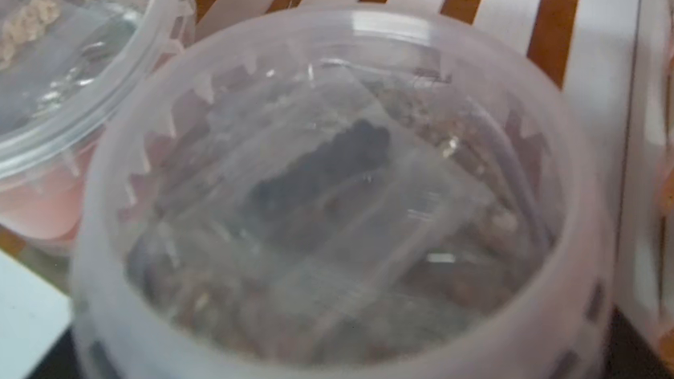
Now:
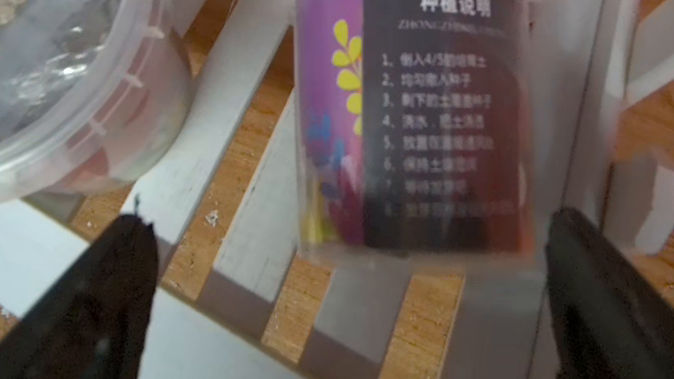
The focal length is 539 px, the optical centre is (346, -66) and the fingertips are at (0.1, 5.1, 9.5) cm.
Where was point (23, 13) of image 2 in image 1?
[52, 30]
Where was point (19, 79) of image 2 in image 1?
[39, 87]
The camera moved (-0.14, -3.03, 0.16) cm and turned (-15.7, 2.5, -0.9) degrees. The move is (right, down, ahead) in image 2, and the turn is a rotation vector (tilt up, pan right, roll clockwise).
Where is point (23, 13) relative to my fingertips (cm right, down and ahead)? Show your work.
In image 1: (52, 30)
Lens distortion: small
Without the rotation = (52, 30) rotated by (15.7, -2.5, 0.9) degrees = (23, -123)
Parallax in y = -123 - 13 = -136 px
Pixels from centre = -123 - (-66) = -57 px
Depth = (focal length * move down - pixels from centre * move ahead) / parallax = (539 * (-3.03) - (-57) * 0.16) / (-136) = (-1633.17 - (-9.12)) / (-136) = -1624.05 / (-136) = 11.9 cm
Right of the camera = (x - centre x) * depth / focal length = (23 - 346) * 11.9 / 539 = -7.1 cm
Down from the camera = (y - centre y) * depth / focal length = (13 - (-66)) * 11.9 / 539 = 1.7 cm
Offset = (right, down, depth) - fingertips = (-7.1, 1.7, 11.9) - (0.1, 5.1, 9.5) = (-7.2, -3.4, 2.4) cm
Between the fingers? no
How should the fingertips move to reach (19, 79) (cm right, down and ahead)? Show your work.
In image 1: (39, 87)
Lens distortion: small
Without the rotation = (39, 87) rotated by (15.7, -2.5, 0.9) degrees = (18, -68)
Parallax in y = -68 - 79 = -147 px
Pixels from centre = -68 - (-66) = -2 px
Depth = (focal length * move down - pixels from centre * move ahead) / parallax = (539 * (-3.03) - (-2) * 0.16) / (-147) = (-1633.17 - (-0.32)) / (-147) = -1632.85 / (-147) = 11.1 cm
Right of the camera ≈ -6.7 cm
Down from the camera ≈ 2.8 cm
Offset = (right, down, depth) - fingertips = (-6.7, 2.8, 11.1) - (0.1, 5.1, 9.5) = (-6.8, -2.3, 1.6) cm
Between the fingers? no
